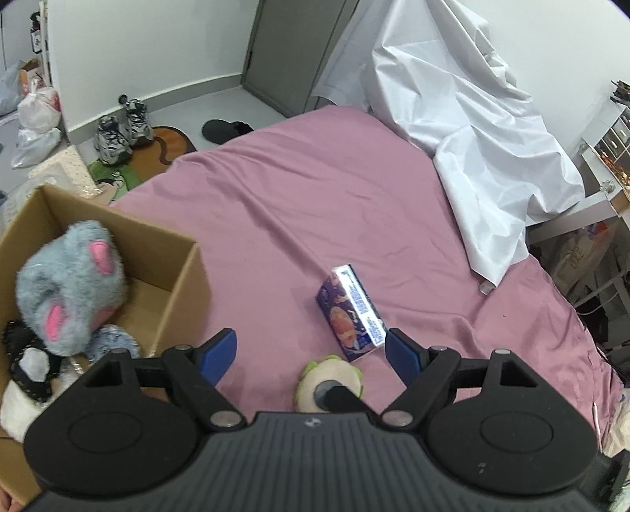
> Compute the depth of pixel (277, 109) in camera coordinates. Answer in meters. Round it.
Looks like 1.23 m.
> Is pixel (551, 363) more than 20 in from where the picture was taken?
no
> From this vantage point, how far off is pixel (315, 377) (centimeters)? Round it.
The camera is 21 cm from pixel (315, 377).
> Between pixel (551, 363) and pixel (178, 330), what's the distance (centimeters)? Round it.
Approximately 46 cm.
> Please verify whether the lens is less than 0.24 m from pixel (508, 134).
no
